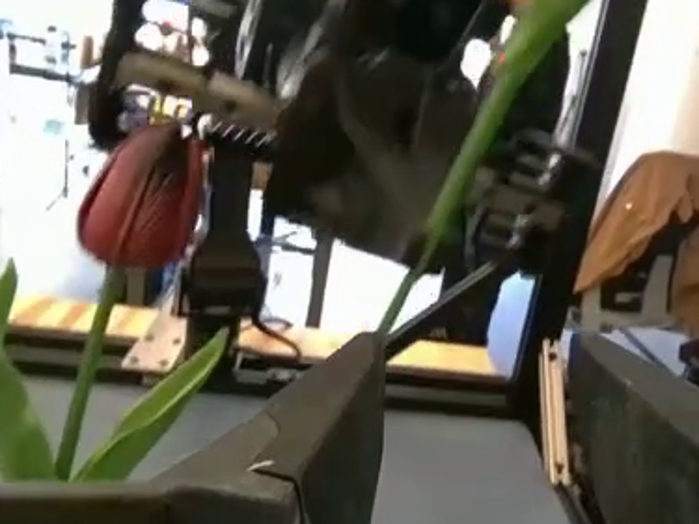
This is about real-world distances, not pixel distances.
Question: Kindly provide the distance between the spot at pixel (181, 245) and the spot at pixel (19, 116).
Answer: 4.53 meters

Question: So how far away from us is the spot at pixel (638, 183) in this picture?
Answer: 1.92 meters

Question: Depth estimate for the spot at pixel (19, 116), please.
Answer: 4.15 meters

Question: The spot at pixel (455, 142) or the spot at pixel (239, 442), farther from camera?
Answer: The spot at pixel (455, 142)

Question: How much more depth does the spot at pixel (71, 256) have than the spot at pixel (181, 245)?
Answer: 2.97 meters

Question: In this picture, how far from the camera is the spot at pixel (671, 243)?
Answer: 2.03 meters

